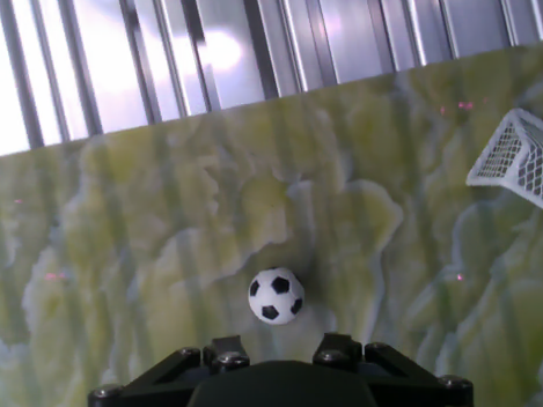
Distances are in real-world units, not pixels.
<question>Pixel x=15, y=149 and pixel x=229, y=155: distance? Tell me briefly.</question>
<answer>They're about 14.3cm apart.</answer>
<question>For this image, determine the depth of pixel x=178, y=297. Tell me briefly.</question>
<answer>Close to 35.2cm.</answer>
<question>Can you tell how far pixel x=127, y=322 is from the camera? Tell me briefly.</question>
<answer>The depth is 35.4cm.</answer>
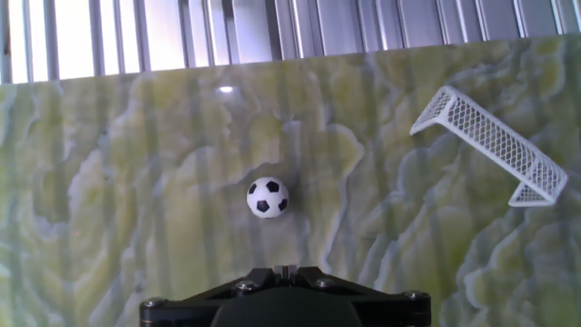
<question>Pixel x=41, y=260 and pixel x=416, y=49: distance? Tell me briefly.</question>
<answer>They're about 38.0cm apart.</answer>
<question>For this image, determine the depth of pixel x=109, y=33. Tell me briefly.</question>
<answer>Close to 37.4cm.</answer>
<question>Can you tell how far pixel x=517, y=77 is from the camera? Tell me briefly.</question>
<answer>The depth is 39.4cm.</answer>
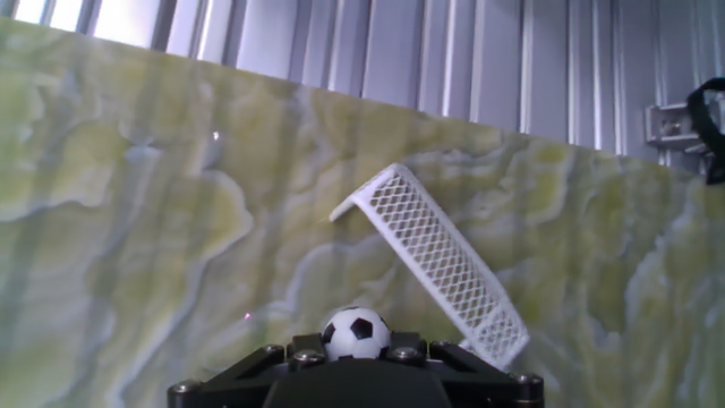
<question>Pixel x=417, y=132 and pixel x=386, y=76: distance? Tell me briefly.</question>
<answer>They're about 4.2cm apart.</answer>
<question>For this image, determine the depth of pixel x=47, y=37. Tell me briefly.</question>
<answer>Close to 28.3cm.</answer>
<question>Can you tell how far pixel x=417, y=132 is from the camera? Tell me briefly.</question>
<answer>The depth is 33.4cm.</answer>
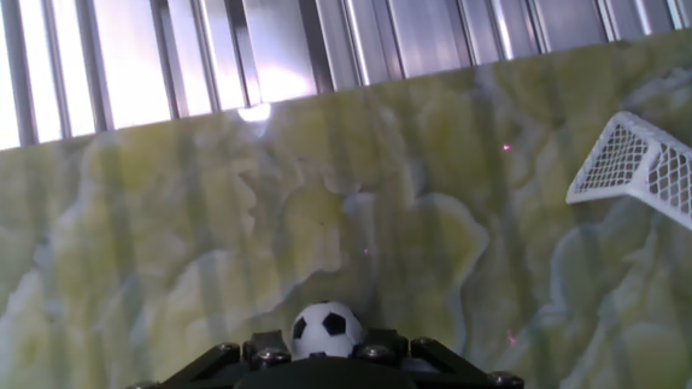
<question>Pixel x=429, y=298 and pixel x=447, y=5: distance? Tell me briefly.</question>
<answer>They're about 16.1cm apart.</answer>
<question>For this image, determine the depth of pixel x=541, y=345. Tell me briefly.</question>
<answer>Close to 28.5cm.</answer>
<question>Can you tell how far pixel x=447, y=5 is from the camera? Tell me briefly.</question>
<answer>The depth is 30.5cm.</answer>
